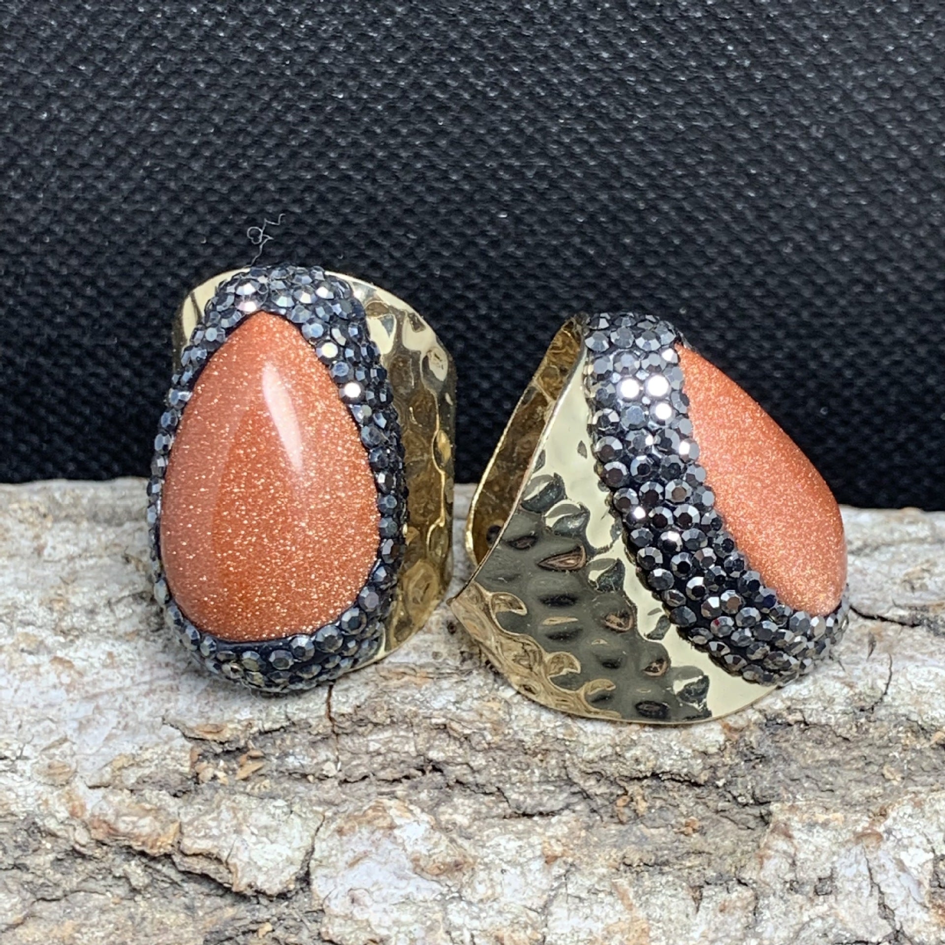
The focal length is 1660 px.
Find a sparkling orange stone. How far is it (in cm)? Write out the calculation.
Location: (266, 490)
Endpoints: (266, 638), (268, 315)
Apparent size = √((268 − 266)² + (638 − 315)²) = 323 px
True size ≈ 2.5 cm
Depth = focal length × true size ÷ apparent size = 1660 × 2.5 ÷ 323 = 12.8 cm
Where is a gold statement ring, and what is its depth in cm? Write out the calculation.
Location: (302, 477)
Endpoints: (287, 689), (314, 269)
Apparent size = √((314 − 287)² + (689 − 269)²) = 421 px
True size ≈ 3.2 cm
Depth = focal length × true size ÷ apparent size = 1660 × 3.2 ÷ 421 = 12.6 cm
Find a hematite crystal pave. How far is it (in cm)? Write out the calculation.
Location: (382, 447)
Endpoints: (295, 269), (299, 685)
Apparent size = √((299 − 295)² + (685 − 269)²) = 416 px
True size ≈ 3.2 cm
Depth = focal length × true size ÷ apparent size = 1660 × 3.2 ÷ 416 = 12.8 cm
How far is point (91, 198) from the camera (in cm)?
15.0
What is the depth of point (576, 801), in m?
0.130
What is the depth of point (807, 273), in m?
0.153
